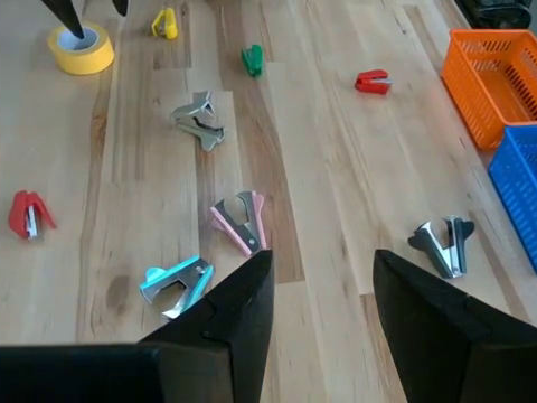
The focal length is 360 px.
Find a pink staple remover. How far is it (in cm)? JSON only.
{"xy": [246, 234], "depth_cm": 31.6}
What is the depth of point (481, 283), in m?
0.332
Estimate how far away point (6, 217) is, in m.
0.312
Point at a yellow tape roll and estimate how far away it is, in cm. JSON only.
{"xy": [84, 55], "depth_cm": 38.8}
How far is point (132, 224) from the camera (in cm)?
32.2
